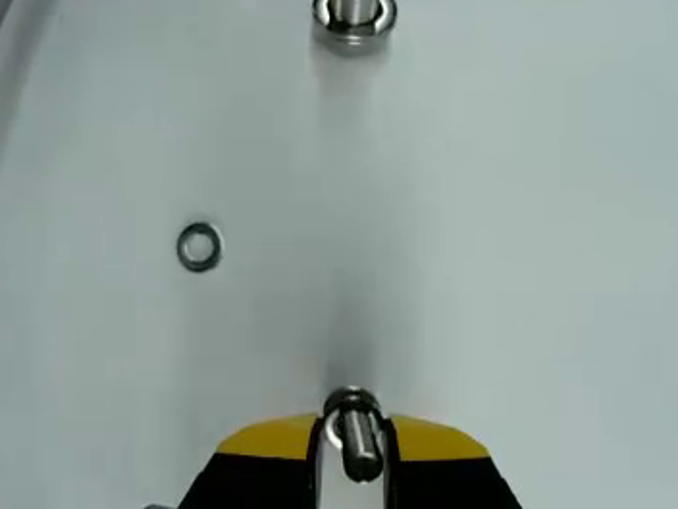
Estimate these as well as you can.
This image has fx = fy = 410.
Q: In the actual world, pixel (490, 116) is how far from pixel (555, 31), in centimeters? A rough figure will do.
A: It comes to 8 centimeters.
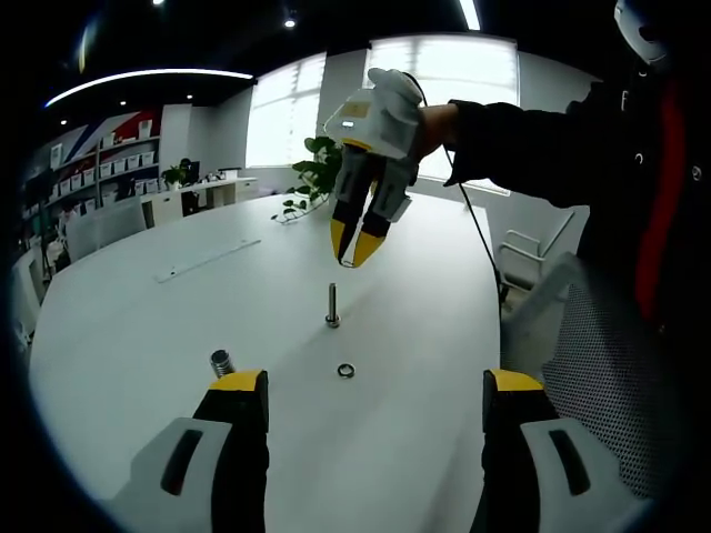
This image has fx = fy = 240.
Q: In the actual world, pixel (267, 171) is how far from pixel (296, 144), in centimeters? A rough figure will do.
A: It comes to 72 centimeters.
